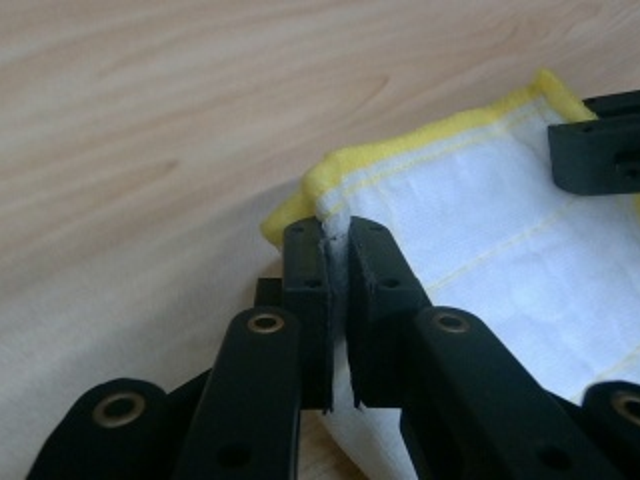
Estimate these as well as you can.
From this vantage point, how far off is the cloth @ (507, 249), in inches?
5.2in.
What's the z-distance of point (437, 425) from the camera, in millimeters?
65mm.
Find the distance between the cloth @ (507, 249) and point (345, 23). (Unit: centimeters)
13.0cm.
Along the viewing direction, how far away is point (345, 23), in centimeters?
19.9cm.
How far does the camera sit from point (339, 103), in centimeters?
17.5cm.
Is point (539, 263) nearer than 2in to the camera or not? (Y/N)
N.
